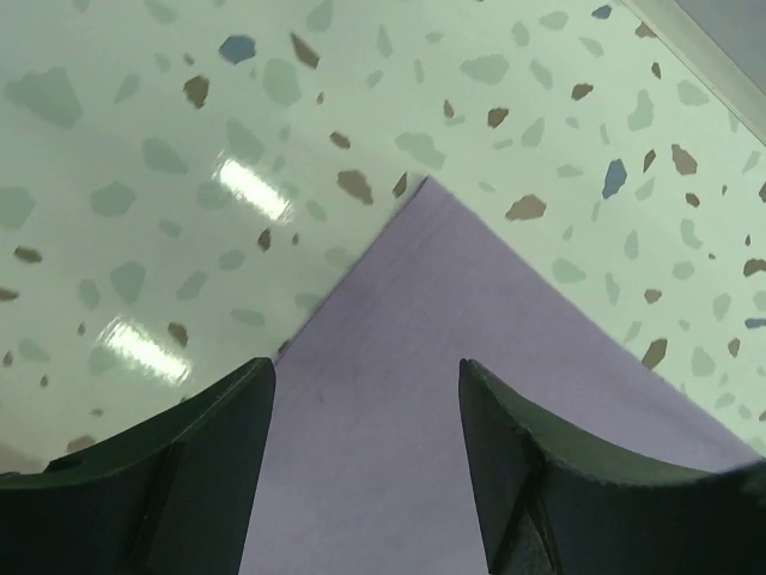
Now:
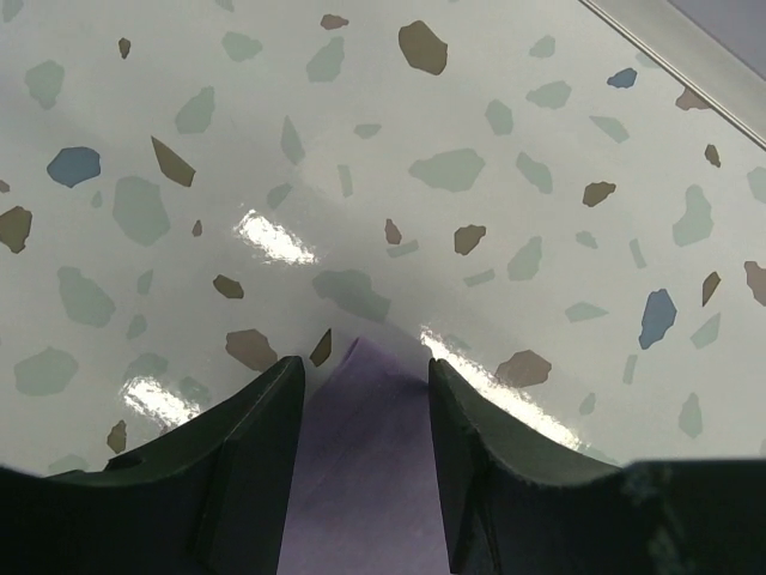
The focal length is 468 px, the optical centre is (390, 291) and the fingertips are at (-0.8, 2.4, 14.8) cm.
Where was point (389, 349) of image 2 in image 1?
[447, 186]
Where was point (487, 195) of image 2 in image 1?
[510, 88]
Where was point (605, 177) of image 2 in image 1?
[586, 81]
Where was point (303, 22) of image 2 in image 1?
out of view
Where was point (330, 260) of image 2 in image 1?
[408, 126]
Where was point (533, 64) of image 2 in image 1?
out of view
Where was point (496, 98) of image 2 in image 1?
[519, 21]
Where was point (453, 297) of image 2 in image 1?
[485, 156]
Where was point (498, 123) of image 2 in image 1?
[519, 38]
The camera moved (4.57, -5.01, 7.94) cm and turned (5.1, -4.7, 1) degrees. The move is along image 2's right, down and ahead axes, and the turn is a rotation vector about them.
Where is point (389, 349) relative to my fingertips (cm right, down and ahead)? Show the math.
Match in image 1: (447, 186)
Lens distortion: small
Corrected for the turn = (447, 186) rotated by (-5.1, 4.7, -1) degrees = (484, 227)
Parallax in y = 227 - 349 = -122 px
Pixels from centre = 227 - 291 = -64 px
Depth = (focal length * move down - pixels from centre * move ahead) / parallax = (468 * (-5.01) - (-64) * 7.94) / (-122) = (-2344.68 - (-508.16)) / (-122) = -1836.52 / (-122) = 15.1 cm
Right of the camera = (x - centre x) * depth / focal length = (389 - 390) * 15.1 / 468 = 0.0 cm
Down from the camera = (y - centre y) * depth / focal length = (349 - 291) * 15.1 / 468 = 1.9 cm
From the fingertips = (right, down, depth) - fingertips = (0.0, 1.9, 15.1) - (-0.8, 2.4, 14.8) = (0.8, -0.5, 0.3) cm
Would closing now pinch that exact spot? maybe
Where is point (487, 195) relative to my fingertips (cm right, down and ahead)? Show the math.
Match in image 1: (510, 88)
Lens distortion: small
Corrected for the turn = (510, 88) rotated by (-5.1, 4.7, -1) degrees = (544, 129)
Parallax in y = 129 - 195 = -66 px
Pixels from centre = 129 - 291 = -162 px
Depth = (focal length * move down - pixels from centre * move ahead) / parallax = (468 * (-5.01) - (-162) * 7.94) / (-66) = (-2344.68 - (-1286.28)) / (-66) = -1058.4 / (-66) = 16.0 cm
Right of the camera = (x - centre x) * depth / focal length = (487 - 390) * 16.0 / 468 = 3.3 cm
Down from the camera = (y - centre y) * depth / focal length = (195 - 291) * 16.0 / 468 = -3.3 cm
From the fingertips = (right, down, depth) - fingertips = (3.3, -3.3, 16.0) - (-0.8, 2.4, 14.8) = (4.1, -5.7, 1.2) cm
Would closing now pinch that exact spot? no
